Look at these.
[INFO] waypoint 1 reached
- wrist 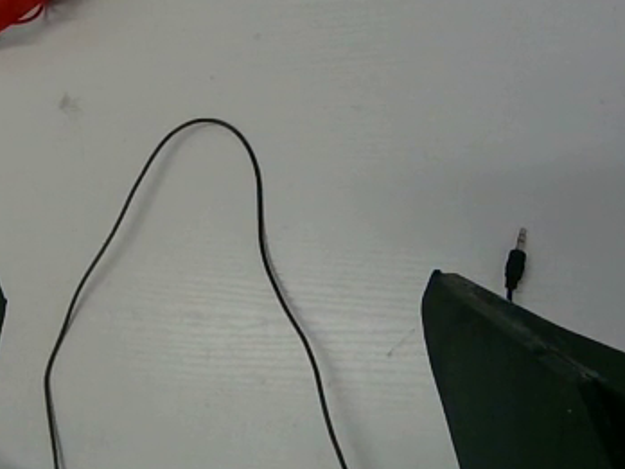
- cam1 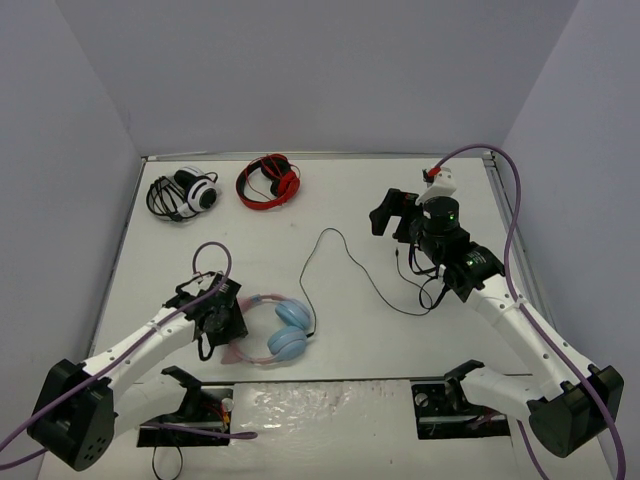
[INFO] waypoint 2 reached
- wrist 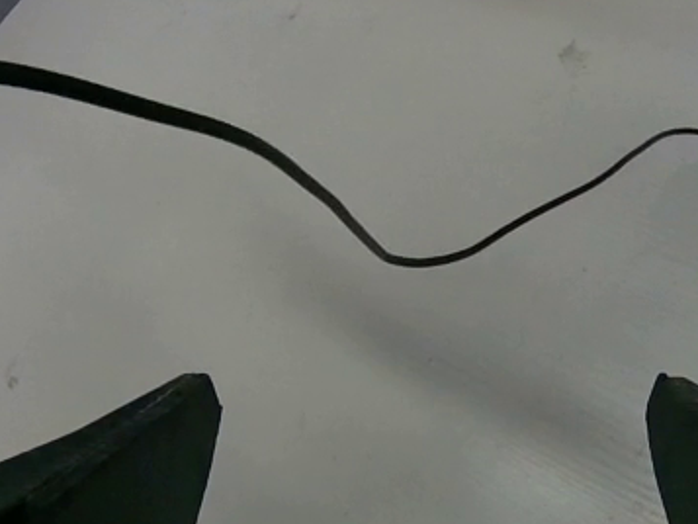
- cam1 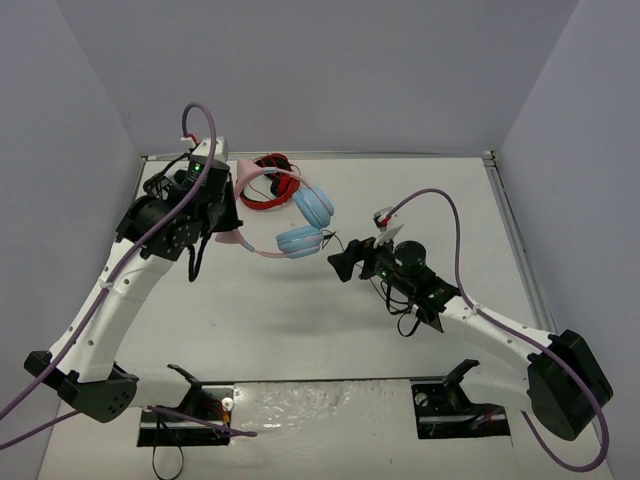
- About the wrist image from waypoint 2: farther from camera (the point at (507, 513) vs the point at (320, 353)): The point at (320, 353)
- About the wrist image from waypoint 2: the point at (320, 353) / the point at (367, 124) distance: 5.2 inches
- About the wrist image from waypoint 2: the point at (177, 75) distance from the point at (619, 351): 13.7 inches
